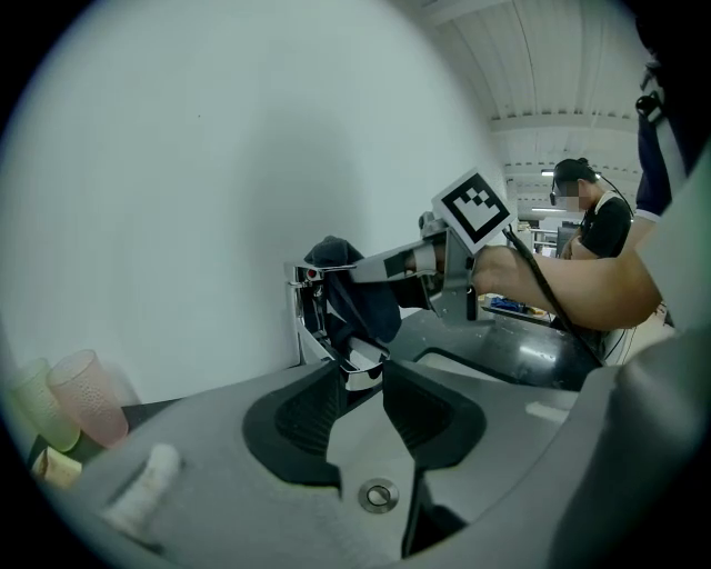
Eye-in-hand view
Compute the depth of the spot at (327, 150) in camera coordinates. 24.4 cm
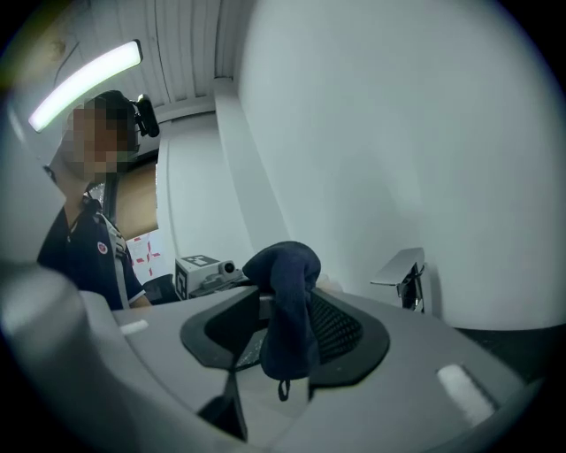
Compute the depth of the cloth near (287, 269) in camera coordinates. 10.3 cm
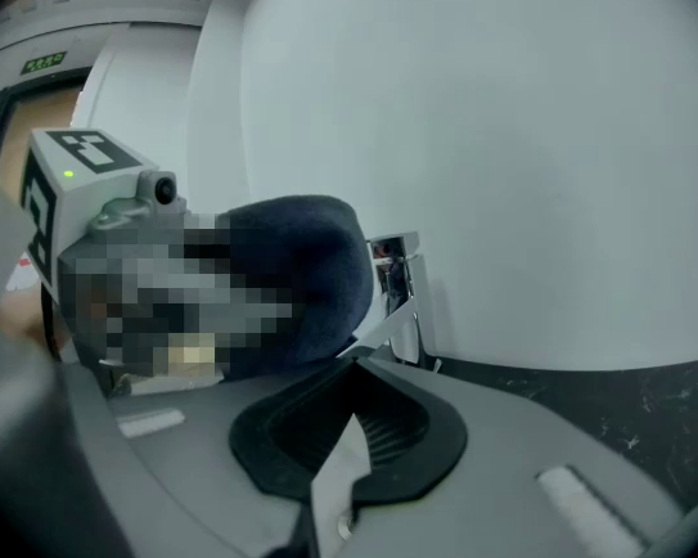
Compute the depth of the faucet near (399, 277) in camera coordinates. 17.9 cm
